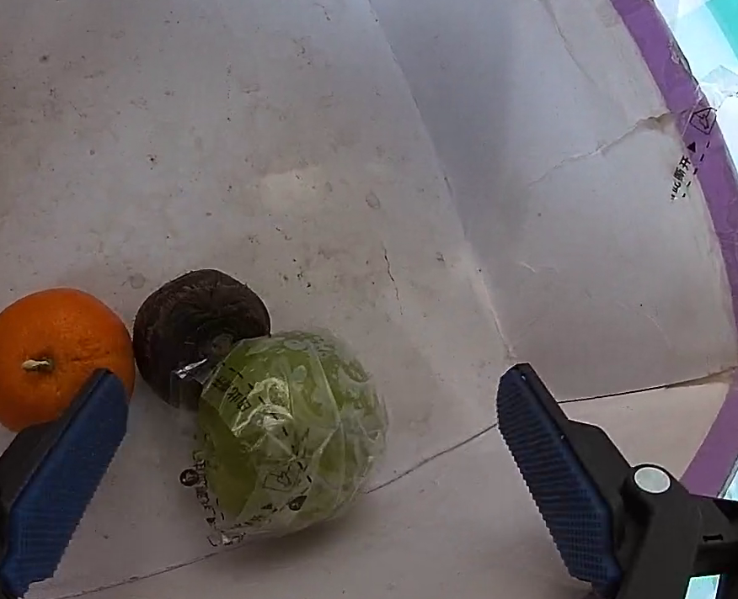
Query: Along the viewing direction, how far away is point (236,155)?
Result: 18.2cm.
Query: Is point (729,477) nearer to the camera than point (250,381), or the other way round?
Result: Point (729,477).
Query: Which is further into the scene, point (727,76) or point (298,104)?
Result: Point (727,76).
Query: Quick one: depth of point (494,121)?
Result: 20.0cm.
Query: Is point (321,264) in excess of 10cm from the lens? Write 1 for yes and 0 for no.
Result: 1
